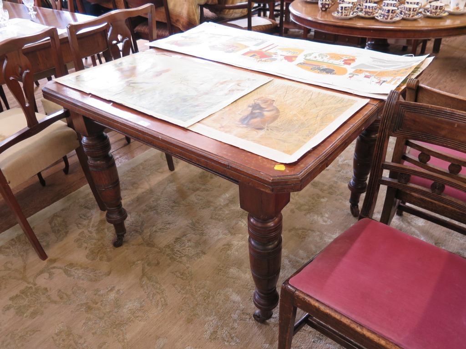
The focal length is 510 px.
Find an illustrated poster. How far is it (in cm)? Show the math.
Position in the image: (296, 58)
Endpoints: (149, 43), (408, 75)
Size in pixels = sqrt((408 - 149)**2 + (75 - 43)**2) = 261 px
True size ~ 123.0 cm
Depth = focal length * true size / size in pixels = 510 * 123.0 / 261 = 240.3 cm
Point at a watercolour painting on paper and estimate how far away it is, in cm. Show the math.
Position in the image: (165, 86)
Endpoints: (57, 78), (270, 80)
Size in pixels = sqrt((270 - 57)**2 + (80 - 78)**2) = 213 px
True size ~ 91.7 cm
Depth = focal length * true size / size in pixels = 510 * 91.7 / 213 = 219.6 cm
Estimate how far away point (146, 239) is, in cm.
283.6
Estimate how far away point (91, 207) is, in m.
3.13
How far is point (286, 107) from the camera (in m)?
1.98
